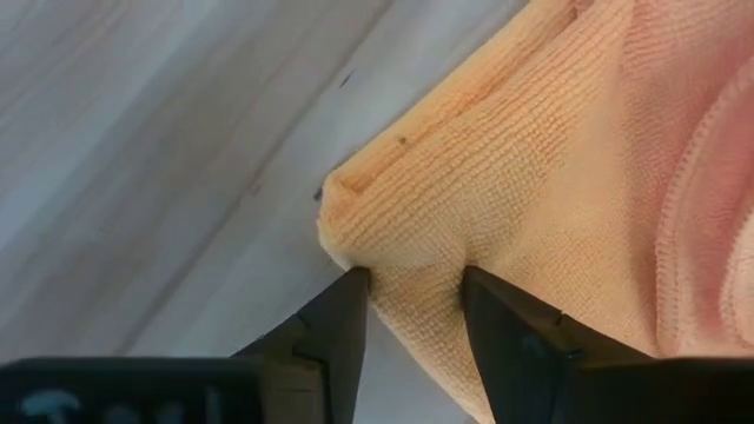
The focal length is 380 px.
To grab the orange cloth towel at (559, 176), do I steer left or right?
right
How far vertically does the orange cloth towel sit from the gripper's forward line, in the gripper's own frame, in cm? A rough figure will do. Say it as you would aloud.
three centimetres up
